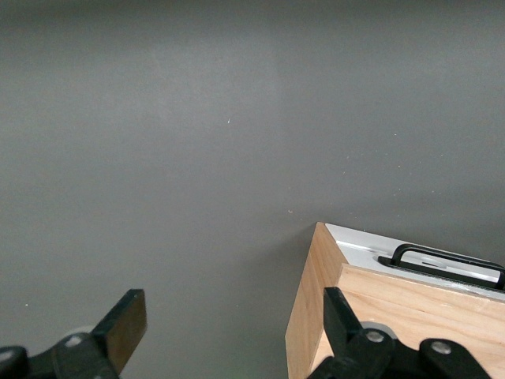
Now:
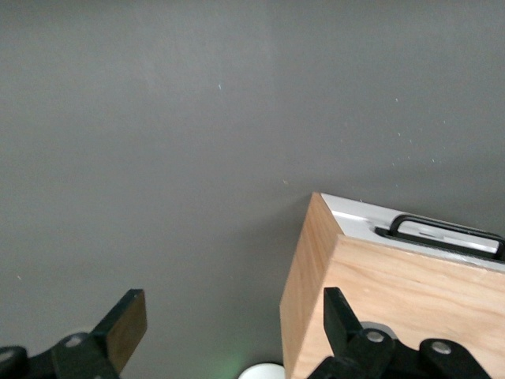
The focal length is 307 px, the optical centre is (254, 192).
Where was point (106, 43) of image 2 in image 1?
[125, 82]
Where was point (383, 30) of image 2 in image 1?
[381, 71]
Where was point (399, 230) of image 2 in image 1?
[402, 259]
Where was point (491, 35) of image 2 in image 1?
[480, 77]
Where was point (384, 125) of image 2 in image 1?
[384, 158]
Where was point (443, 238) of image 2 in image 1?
[445, 267]
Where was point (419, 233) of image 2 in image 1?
[422, 262]
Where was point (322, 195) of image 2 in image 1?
[326, 225]
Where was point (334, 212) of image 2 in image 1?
[338, 242]
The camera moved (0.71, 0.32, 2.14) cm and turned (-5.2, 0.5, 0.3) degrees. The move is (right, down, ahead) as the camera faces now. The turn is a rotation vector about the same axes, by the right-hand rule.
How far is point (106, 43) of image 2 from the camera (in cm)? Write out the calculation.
In image 1: (125, 82)
Lens distortion: small
With the camera's turn undone = (125, 82) rotated by (5.2, -0.5, -0.3) degrees = (116, 50)
Parallax in x = 116 − 106 = 10 px
Pixels from centre = 116 − 254 = -138 px
Depth = (focal length × move right − pixels from centre × move ahead) ÷ parallax = (307 × 0.71 − (-138) × 2.14) ÷ 10 = (217.97 − (-295.32)) ÷ 10 = 513.29 ÷ 10 = 51.3 cm
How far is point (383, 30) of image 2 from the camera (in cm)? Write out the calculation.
In image 1: (381, 71)
Lens distortion: small
With the camera's turn undone = (381, 71) rotated by (5.2, -0.5, -0.3) degrees = (382, 37)
Parallax in y = 37 − 30 = 7 px, too small to triangulate
Estimated depth ≈ 49.8 cm
